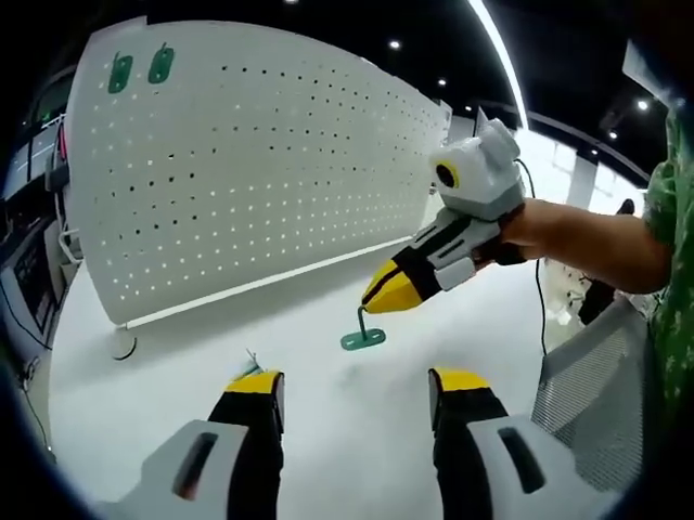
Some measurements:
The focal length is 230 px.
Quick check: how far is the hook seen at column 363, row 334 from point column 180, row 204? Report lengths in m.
approximately 0.249 m
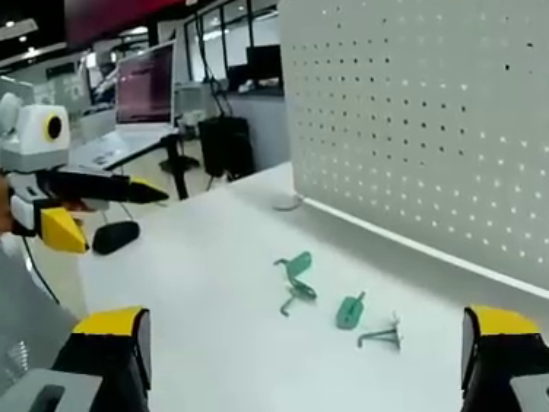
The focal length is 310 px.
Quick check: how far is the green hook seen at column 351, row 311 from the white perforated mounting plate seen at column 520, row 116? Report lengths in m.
approximately 0.275 m
